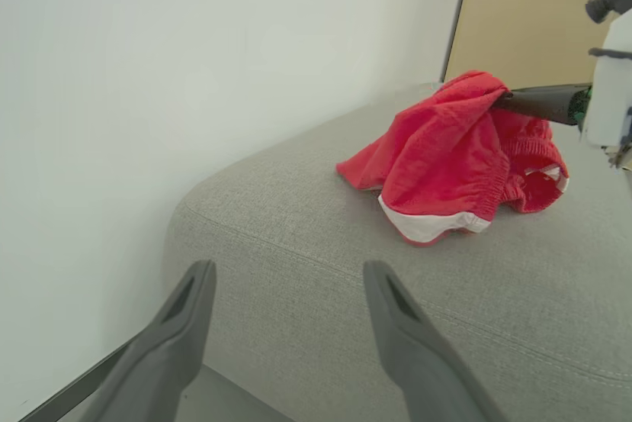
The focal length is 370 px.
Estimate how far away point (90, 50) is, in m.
0.42
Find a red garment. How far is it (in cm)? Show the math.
Location: (465, 158)
Endpoints: (416, 105), (490, 222)
Size in pixels = √((490 - 416)² + (222 - 105)²) = 138 px
True size ≈ 12.6 cm
Distance = focal length × true size / size in pixels = 370 × 12.6 / 138 = 33.8 cm
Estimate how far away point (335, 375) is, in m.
0.37
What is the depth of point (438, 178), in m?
0.34
